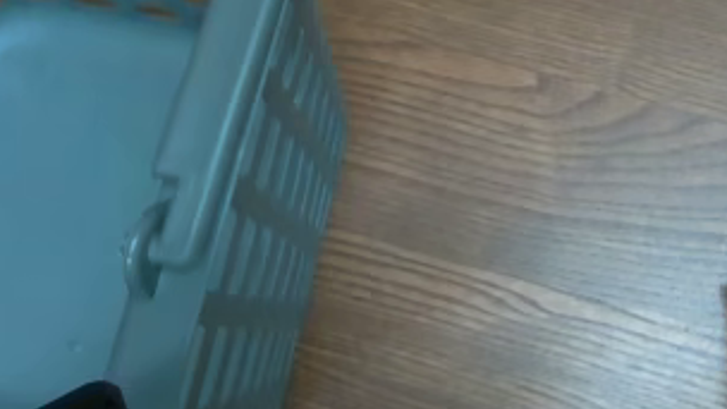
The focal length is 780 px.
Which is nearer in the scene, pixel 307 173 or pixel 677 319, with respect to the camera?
pixel 307 173

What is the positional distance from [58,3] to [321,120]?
0.224m

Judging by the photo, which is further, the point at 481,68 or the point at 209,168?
the point at 481,68

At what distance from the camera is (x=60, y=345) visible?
474 mm

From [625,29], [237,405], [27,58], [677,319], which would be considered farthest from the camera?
[27,58]

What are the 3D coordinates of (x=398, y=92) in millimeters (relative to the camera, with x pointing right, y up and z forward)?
(22, 68, 475)

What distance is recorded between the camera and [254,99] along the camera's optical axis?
0.629ft

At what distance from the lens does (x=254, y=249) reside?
0.964ft

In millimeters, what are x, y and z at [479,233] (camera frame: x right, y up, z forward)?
(68, -17, 450)

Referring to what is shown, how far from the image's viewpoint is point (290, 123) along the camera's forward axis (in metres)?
0.305

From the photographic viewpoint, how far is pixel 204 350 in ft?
0.840

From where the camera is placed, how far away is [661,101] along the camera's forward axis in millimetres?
443

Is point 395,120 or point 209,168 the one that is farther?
point 395,120

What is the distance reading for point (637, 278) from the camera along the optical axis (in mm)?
428

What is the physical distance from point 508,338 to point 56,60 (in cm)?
31.6

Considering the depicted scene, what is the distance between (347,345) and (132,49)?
22.0 cm

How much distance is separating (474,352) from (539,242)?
0.236ft

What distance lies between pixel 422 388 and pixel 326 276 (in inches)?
3.30

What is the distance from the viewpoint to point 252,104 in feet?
0.624

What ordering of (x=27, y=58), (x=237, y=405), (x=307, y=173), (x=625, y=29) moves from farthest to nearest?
(x=27, y=58), (x=625, y=29), (x=307, y=173), (x=237, y=405)

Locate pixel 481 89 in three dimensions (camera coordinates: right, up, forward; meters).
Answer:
(0.072, 0.070, 0.466)

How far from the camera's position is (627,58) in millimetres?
452

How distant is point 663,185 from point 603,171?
3.6 centimetres
